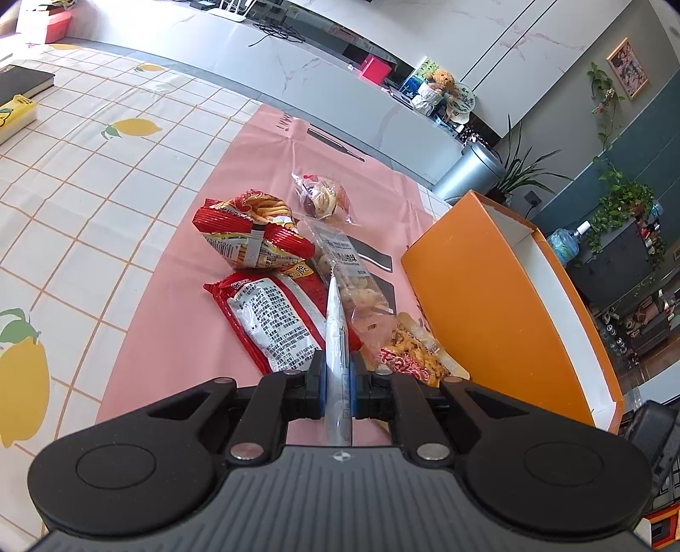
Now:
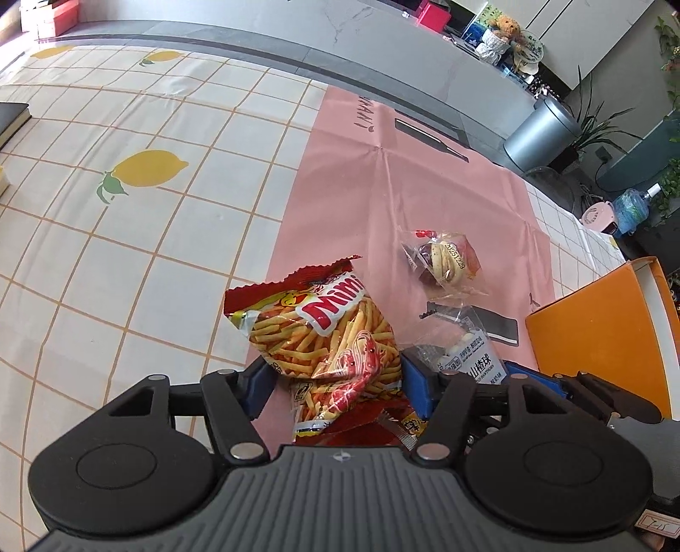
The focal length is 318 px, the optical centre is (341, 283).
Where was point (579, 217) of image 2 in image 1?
hidden
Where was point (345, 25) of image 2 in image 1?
[295, 74]
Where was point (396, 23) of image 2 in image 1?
[340, 74]
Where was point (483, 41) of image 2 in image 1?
[418, 93]
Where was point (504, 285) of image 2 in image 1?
[380, 233]
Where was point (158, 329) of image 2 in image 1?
[127, 201]
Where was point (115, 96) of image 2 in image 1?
[117, 85]
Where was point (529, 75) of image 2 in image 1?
[460, 125]
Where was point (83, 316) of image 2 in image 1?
[80, 189]
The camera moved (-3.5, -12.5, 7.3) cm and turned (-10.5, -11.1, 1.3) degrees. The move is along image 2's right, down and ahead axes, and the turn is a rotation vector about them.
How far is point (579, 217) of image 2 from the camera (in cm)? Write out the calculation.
Same point in image 1: hidden, so can't triangulate
Depth ≈ 145.7 cm
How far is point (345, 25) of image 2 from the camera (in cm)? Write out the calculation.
Same point in image 1: (295, 74)
Lens distortion: too large to triangulate
Depth ≈ 103.3 cm
